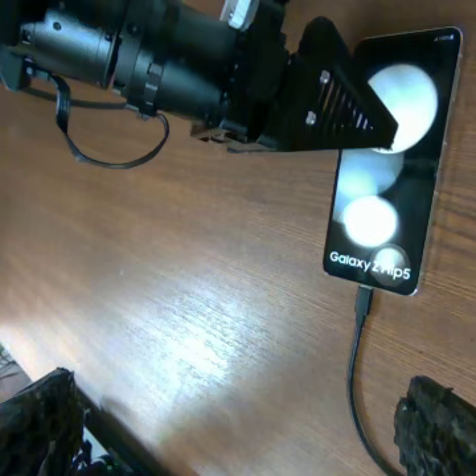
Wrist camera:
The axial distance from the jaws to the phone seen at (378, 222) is twenty centimetres.
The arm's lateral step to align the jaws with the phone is nine centimetres to the right.
